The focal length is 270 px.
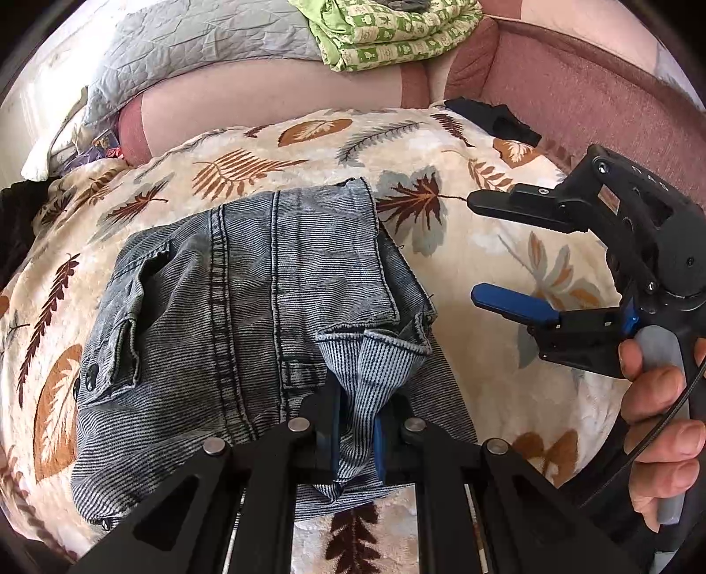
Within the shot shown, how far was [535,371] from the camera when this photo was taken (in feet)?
0.500

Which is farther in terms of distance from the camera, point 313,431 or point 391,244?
point 391,244

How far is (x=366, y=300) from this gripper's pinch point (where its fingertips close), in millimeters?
38

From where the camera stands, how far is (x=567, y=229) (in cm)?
9.0

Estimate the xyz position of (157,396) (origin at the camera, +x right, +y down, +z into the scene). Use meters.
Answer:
(-0.090, 0.043, 0.096)

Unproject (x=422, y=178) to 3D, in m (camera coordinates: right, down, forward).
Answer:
(0.083, -0.148, 0.290)

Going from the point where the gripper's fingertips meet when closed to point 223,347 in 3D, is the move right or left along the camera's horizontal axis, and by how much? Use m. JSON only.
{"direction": "left", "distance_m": 0.062}

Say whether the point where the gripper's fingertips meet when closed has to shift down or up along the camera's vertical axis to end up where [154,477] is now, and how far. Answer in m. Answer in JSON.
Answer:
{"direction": "down", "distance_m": 0.042}

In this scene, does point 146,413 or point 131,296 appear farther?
point 131,296

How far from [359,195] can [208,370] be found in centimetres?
14.3

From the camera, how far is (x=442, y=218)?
247 millimetres

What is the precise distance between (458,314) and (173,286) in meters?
0.186

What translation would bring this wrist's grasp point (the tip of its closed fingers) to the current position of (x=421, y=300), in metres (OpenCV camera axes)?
(0.040, -0.036, 0.023)

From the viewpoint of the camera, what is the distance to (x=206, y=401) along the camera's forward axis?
0.349ft

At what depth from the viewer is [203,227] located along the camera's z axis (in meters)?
0.154

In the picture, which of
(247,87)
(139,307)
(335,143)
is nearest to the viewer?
(139,307)

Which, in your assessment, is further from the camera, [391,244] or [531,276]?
[531,276]

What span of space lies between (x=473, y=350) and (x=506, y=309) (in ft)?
0.118

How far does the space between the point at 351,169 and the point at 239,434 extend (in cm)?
30.2

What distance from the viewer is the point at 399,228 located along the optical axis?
0.239m

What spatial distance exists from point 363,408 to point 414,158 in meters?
0.338

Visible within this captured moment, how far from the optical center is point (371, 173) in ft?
0.977

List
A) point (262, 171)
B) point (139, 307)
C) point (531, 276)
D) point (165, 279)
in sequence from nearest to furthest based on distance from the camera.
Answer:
point (139, 307)
point (165, 279)
point (531, 276)
point (262, 171)

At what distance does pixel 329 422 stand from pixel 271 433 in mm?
19

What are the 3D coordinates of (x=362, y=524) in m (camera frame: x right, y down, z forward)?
(0.005, 0.115, 0.106)

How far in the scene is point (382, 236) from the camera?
0.581ft

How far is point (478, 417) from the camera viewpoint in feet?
0.454
